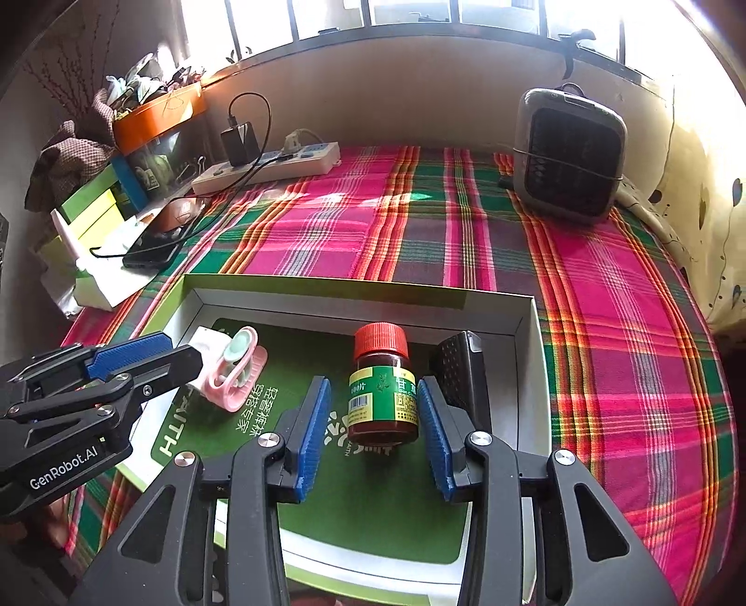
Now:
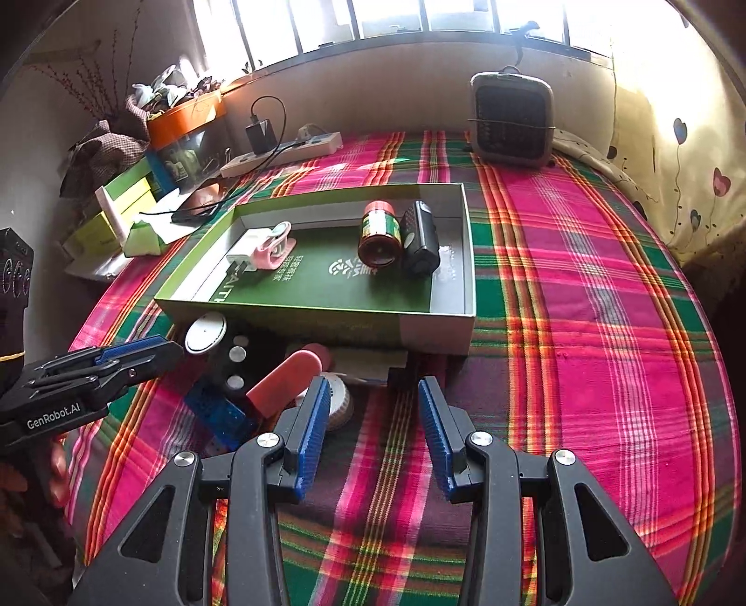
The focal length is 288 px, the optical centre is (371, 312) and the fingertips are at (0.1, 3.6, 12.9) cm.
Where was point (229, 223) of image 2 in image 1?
[179, 299]
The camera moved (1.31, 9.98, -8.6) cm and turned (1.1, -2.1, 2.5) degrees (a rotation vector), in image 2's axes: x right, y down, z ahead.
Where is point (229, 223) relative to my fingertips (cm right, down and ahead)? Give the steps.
Same point in image 1: (179, 299)
Lens distortion: too large to triangulate
Depth ≈ 27.5 cm
Right of the camera ≈ -15.5 cm
Down from the camera ≈ -9.8 cm
Offset = (right, down, depth) − fingertips = (-15.5, -9.8, 27.5) − (0.1, 3.6, 12.9) = (-15.6, -13.4, 14.6) cm
Between the fingers? no
